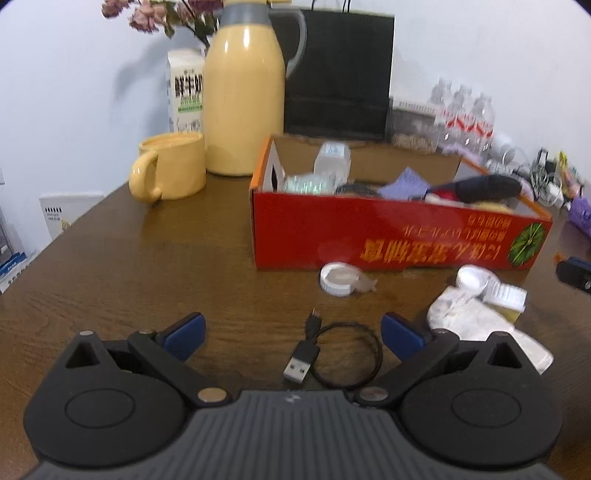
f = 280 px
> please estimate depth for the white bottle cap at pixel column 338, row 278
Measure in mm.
209 mm.
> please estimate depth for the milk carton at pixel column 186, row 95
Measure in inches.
17.1 in.
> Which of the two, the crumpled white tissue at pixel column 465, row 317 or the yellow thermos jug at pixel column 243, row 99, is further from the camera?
The yellow thermos jug.
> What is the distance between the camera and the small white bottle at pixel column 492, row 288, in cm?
17.9 cm.
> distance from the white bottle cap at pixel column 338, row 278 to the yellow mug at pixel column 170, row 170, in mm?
257 mm.
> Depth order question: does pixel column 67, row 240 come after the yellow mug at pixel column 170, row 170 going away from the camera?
No.
